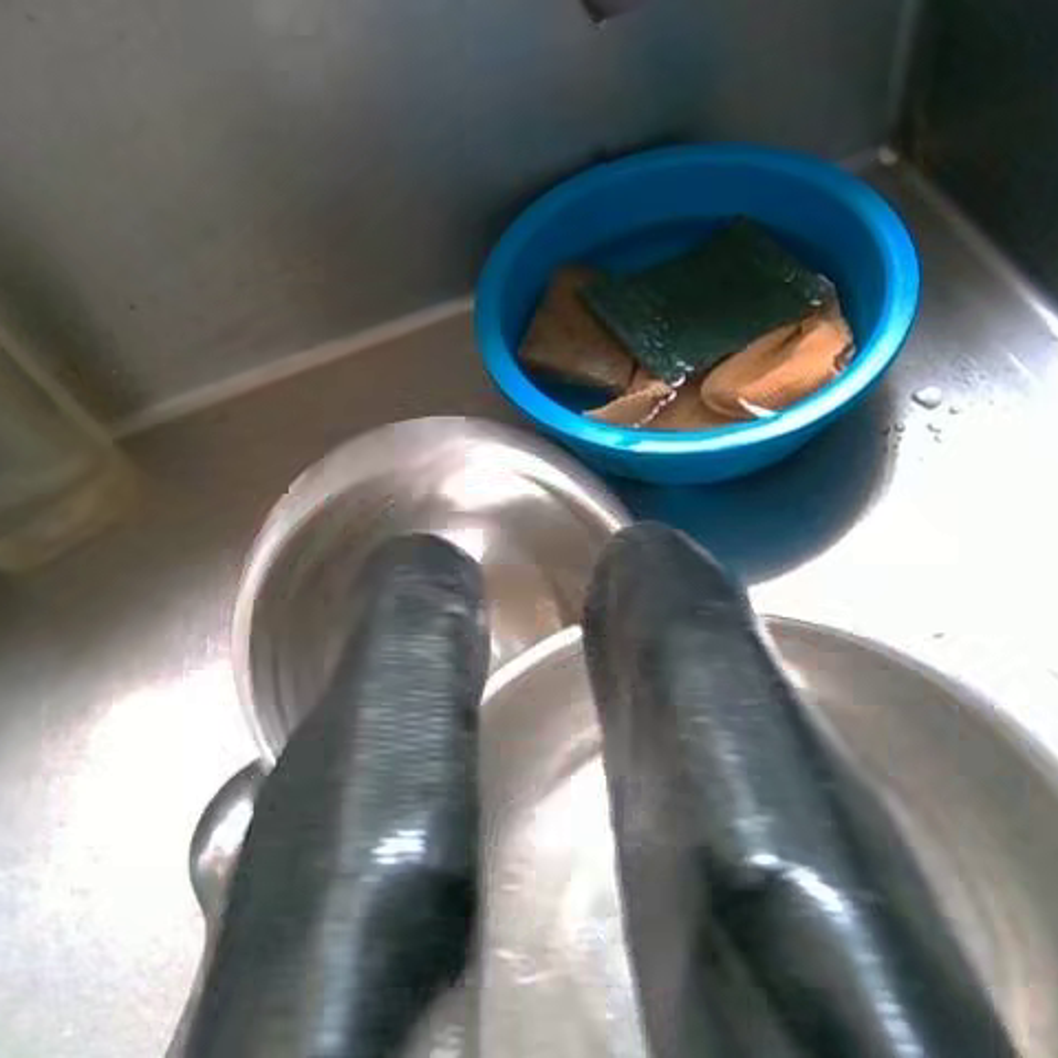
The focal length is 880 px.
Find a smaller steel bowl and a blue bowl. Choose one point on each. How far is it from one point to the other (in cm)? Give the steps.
Smaller steel bowl: pixel (488, 486), depth ≈ 30.5 cm
Blue bowl: pixel (629, 214), depth ≈ 37.0 cm
Difference across the image ≈ 13.2 cm
Depth difference = 37.0 − 30.5 = 6.5 cm
Distance = √(difference across the image² + depth difference²) = √(13.2² + 6.5²) = 14.7 cm
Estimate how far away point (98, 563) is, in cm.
38.3
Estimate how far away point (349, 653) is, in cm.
7.5
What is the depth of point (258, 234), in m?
0.365
